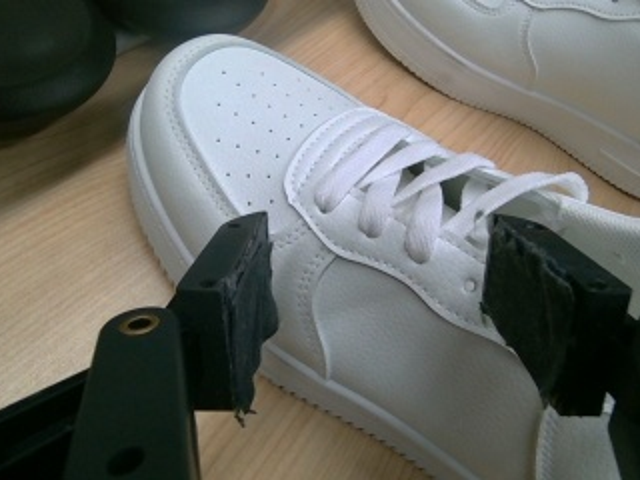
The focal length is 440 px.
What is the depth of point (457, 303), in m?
0.120
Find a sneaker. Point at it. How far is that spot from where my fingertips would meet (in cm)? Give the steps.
Where the fingertips would meet: at (375, 247), depth ≈ 11.2 cm
Sneaker: at (255, 141), depth ≈ 14.9 cm
Forward = object depth - fingertip depth = 14.9 - 11.2 = 3.7 cm
Right of the fingertips ≈ -3.8 cm
Down from the fingertips ≈ -3.6 cm
Distance = sqrt(forward^2 + right^2 + down^2) = sqrt(3.7^2 + (-3.8)^2 + (-3.6)^2) = 6.4 cm
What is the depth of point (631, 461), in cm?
6.6
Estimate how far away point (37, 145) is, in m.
0.182
